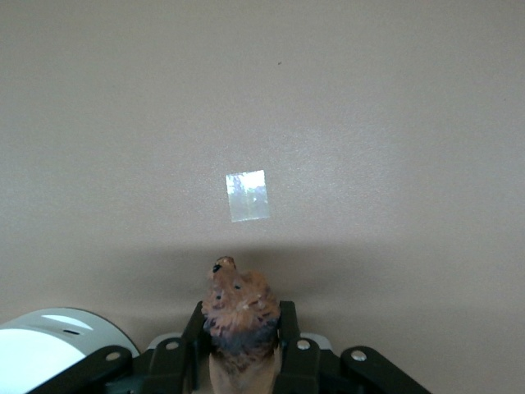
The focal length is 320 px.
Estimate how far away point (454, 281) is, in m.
0.191
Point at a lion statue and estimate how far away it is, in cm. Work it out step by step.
Pixel: (238, 312)
Edge pixels: (203, 325), (277, 325)
Size in the image = 277 - 203 = 74 px
Real size ≈ 3.0 cm
Depth = focal length · real size / size in the image = 320 · 3.0 / 74 = 13.0 cm
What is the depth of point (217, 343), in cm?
12.4
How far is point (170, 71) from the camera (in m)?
0.200
